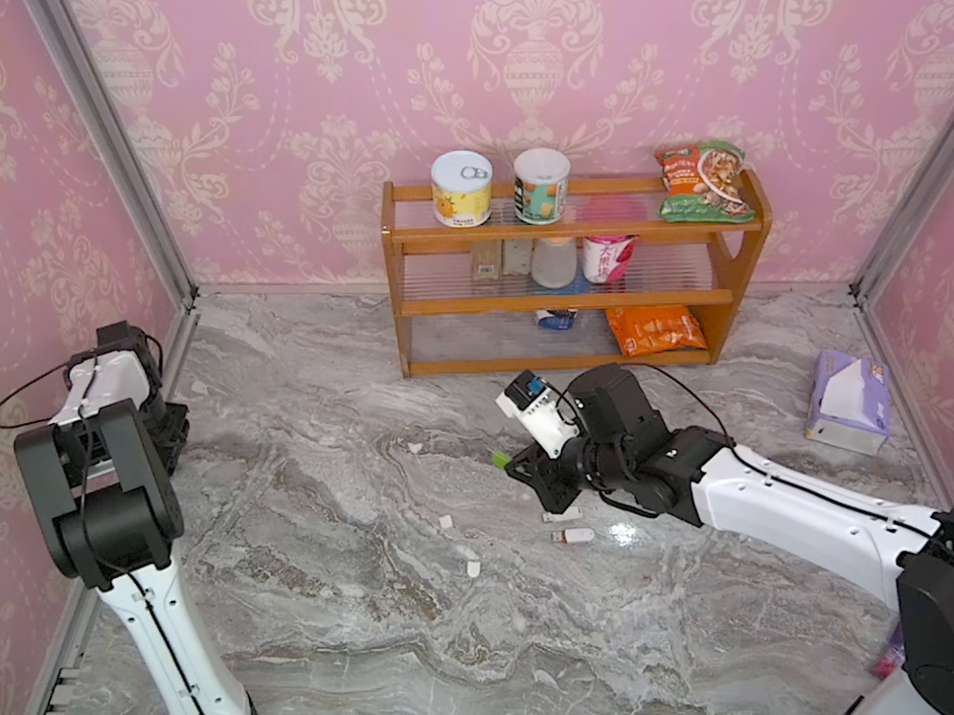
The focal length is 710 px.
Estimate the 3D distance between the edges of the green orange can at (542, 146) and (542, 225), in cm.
9.6
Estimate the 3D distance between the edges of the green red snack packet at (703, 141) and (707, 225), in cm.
12.2
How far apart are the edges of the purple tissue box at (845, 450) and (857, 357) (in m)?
0.137
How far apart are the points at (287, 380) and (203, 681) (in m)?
0.547
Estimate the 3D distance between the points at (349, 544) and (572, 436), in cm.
35.8
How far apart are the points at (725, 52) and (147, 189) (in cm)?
86.0
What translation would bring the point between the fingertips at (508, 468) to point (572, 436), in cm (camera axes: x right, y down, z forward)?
6.8, -4.6, -7.6
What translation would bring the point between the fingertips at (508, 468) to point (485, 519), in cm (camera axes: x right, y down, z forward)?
-2.8, 8.5, 10.5
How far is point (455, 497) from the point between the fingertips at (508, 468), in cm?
15.9
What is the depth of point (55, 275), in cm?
90.9
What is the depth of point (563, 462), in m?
0.752
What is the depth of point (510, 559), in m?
0.926
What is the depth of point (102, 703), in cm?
82.1
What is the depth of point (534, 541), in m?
0.939
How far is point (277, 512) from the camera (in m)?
0.968
